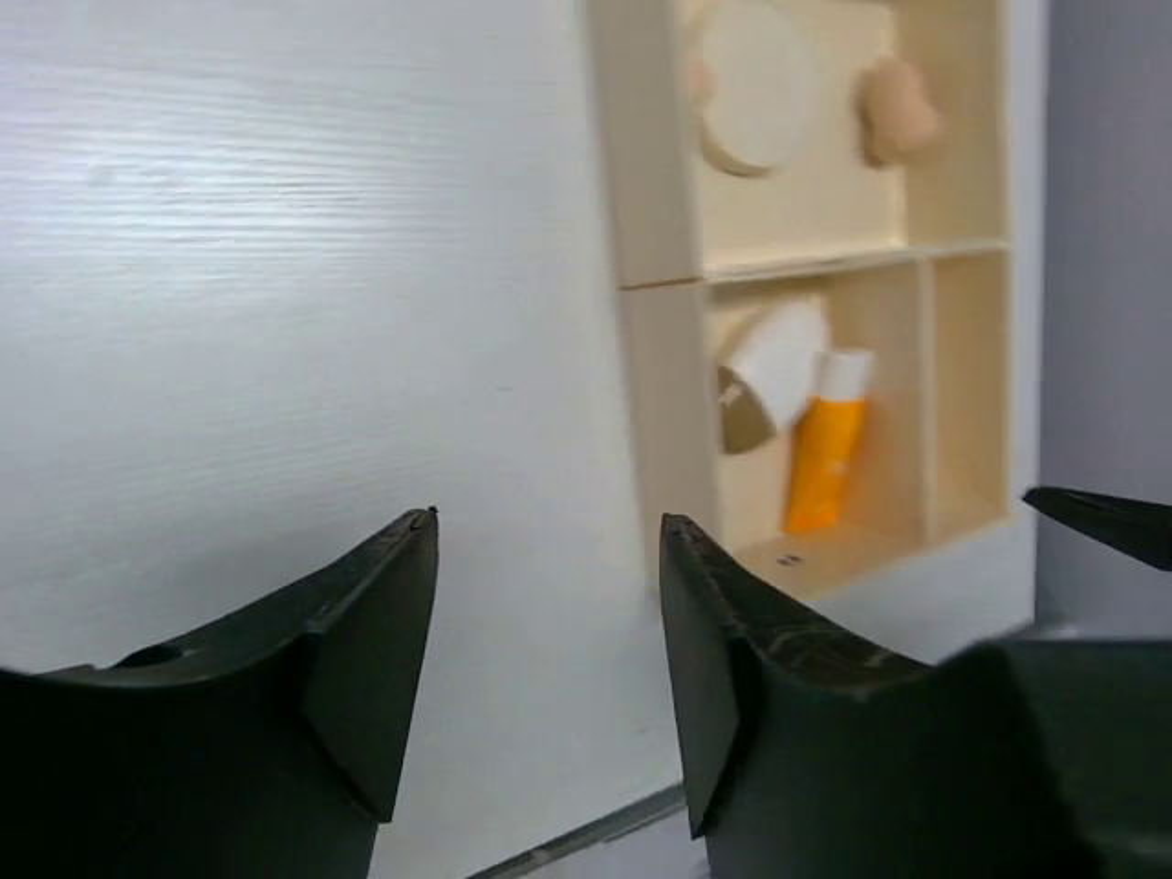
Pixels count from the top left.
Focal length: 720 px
**in camera coordinates (x right, y down, z forward), what is the position of the round cream puff? use inches.**
(3.9, -7.6, 15.0)

**Identify the orange tube and give its position relative to the camera as x, y, z in inches, using the axes x right, y down, z forward.**
(5.9, 0.5, 16.7)

